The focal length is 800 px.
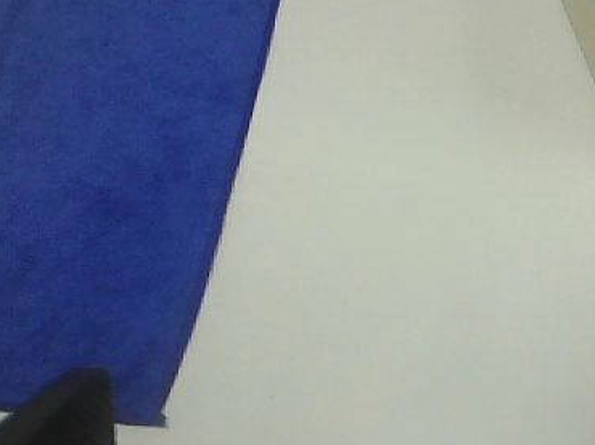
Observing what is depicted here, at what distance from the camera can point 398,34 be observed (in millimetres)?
519

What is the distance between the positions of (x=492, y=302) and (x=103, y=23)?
1.017 feet

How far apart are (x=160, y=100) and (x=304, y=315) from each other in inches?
6.79

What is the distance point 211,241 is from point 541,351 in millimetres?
177

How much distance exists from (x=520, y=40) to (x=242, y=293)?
25.1 cm

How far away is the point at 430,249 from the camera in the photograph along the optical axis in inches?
16.46

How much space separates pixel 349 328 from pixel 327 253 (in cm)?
4.7

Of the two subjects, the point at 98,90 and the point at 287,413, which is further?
the point at 98,90

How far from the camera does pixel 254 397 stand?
375 millimetres

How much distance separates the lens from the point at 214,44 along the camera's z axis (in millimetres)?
517

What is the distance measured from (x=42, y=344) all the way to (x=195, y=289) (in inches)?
2.97

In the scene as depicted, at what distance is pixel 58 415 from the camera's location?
10.2 cm

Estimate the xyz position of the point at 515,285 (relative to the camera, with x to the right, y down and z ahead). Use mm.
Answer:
(111, 32, 403)

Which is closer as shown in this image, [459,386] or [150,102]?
[459,386]

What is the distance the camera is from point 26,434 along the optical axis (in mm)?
98

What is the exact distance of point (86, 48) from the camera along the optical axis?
1.698 feet

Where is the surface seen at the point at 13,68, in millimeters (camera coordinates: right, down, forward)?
(-173, -95, 509)

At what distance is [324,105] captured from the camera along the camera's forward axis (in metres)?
0.484

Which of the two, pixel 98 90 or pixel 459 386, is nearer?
pixel 459 386

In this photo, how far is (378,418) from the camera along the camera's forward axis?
365 mm

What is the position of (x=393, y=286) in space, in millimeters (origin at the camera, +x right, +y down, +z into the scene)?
(49, 33, 406)
